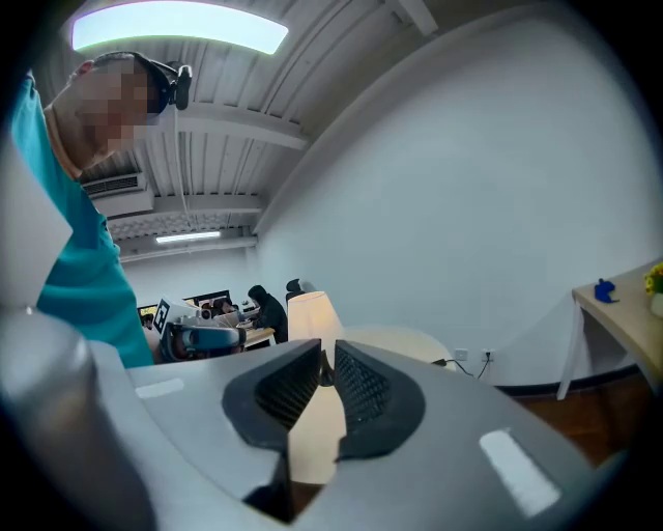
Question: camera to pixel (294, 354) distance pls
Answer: From the viewpoint of this photo, pixel (294, 354) is 3.1 in away.

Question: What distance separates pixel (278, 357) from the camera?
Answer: The estimated depth of pixel (278, 357) from the camera is 2.9 in.

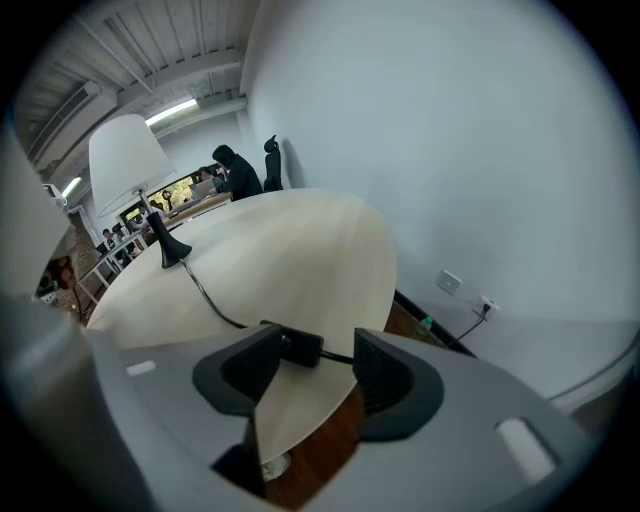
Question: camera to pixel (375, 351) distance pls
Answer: From the viewpoint of this photo, pixel (375, 351) is 2.7 in away.

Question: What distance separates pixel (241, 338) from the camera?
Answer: The estimated depth of pixel (241, 338) from the camera is 2.7 in.

